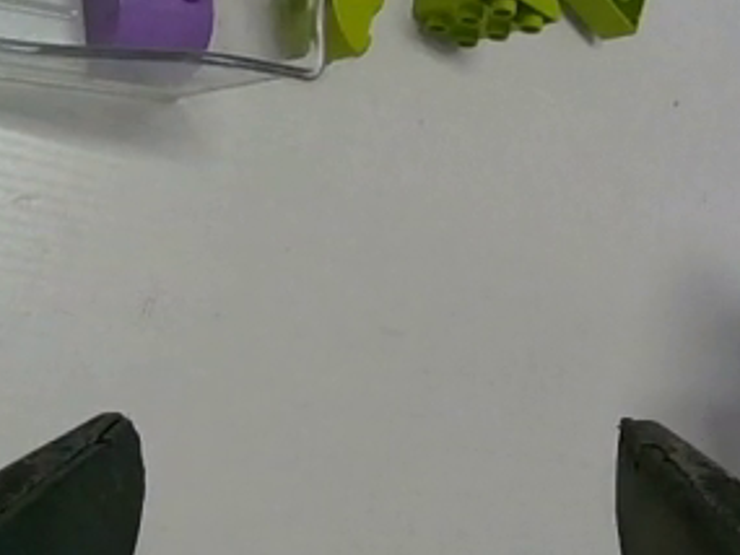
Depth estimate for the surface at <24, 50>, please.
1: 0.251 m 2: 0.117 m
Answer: 1
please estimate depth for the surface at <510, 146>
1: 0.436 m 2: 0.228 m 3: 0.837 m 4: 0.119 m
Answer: 1
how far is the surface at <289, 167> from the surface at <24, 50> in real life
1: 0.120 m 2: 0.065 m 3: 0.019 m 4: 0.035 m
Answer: 1
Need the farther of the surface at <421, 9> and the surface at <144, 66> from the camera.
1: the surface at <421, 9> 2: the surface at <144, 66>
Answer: 1
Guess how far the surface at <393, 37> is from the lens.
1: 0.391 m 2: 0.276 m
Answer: 1
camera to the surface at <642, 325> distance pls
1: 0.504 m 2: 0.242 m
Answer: 1
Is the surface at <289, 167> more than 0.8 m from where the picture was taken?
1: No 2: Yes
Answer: 1
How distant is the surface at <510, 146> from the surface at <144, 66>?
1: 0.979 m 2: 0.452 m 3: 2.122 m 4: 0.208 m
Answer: 4
